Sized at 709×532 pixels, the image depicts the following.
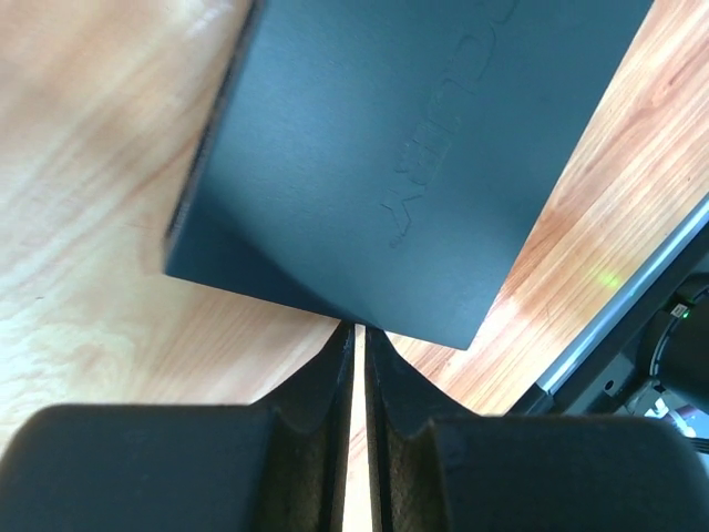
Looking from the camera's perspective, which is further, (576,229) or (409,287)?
(576,229)

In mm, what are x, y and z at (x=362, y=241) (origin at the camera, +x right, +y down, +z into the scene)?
(0, -8, 123)

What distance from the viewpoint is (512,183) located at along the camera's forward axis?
134 mm

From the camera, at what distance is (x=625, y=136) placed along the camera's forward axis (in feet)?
0.577

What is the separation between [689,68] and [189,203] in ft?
0.663

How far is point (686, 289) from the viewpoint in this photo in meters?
0.214

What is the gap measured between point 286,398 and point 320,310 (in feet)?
0.156

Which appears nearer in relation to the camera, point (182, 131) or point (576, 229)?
point (182, 131)

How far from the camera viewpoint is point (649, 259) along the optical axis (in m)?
0.217

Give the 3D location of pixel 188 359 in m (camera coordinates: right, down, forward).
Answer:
(-0.054, 0.028, 0.135)

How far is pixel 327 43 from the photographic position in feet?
0.324

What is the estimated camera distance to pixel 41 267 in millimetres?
108

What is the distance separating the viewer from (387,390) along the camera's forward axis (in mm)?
86

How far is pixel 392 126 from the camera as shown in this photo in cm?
11.2

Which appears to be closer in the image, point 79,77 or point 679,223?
point 79,77

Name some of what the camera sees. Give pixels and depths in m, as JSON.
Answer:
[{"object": "switch", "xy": [388, 155], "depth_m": 0.115}]

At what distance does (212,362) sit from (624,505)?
0.128m
